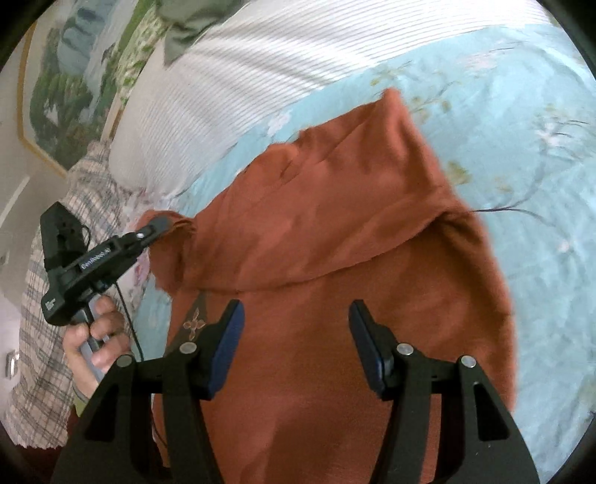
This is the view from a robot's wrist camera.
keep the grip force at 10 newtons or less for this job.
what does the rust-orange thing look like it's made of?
soft knit fabric
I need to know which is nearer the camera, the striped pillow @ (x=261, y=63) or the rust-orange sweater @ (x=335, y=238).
The rust-orange sweater.
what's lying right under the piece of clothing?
a light blue floral bedsheet
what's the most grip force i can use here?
you can use up to 10 newtons.
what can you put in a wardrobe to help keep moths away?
cedar blocks or lavender
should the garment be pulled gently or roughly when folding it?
gently
